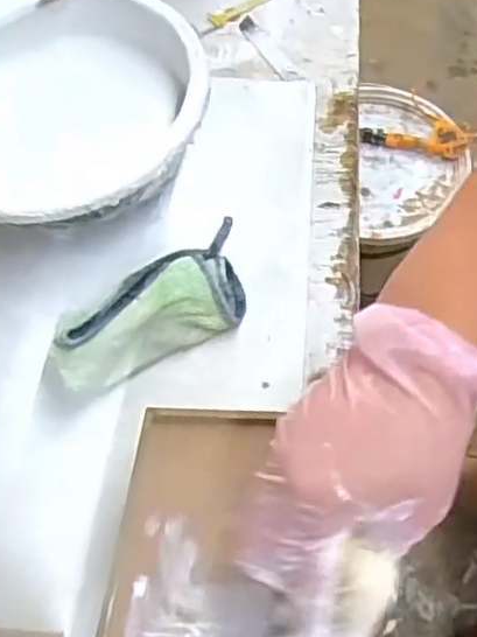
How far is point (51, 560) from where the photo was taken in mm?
463

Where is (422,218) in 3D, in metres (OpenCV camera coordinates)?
(0.271, -0.146, 0.989)

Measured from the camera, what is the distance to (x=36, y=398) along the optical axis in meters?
0.507

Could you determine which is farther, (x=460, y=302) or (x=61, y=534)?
(x=61, y=534)

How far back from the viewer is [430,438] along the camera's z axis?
27.0cm

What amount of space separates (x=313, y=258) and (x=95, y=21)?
25.9 cm

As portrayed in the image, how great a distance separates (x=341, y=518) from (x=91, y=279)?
0.316 meters

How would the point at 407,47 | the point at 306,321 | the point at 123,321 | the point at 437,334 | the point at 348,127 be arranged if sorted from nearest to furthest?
1. the point at 437,334
2. the point at 123,321
3. the point at 306,321
4. the point at 348,127
5. the point at 407,47

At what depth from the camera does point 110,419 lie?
0.492m

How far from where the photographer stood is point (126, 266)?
0.540 metres

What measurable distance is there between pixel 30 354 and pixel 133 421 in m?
0.093

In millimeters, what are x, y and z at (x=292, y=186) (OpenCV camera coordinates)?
(45, -109, 563)

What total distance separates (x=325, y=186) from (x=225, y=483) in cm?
27.8

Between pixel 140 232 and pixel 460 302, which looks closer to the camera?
pixel 460 302

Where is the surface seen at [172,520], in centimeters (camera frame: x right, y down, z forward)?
(-2.7, 9.0, 35.7)

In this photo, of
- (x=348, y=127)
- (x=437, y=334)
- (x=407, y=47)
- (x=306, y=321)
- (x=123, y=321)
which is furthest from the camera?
(x=407, y=47)

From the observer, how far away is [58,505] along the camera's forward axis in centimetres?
47.6

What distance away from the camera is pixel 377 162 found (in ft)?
3.430

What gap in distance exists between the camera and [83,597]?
454 millimetres

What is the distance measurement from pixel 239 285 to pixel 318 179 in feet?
0.397

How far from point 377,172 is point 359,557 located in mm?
834

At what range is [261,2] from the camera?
662 mm
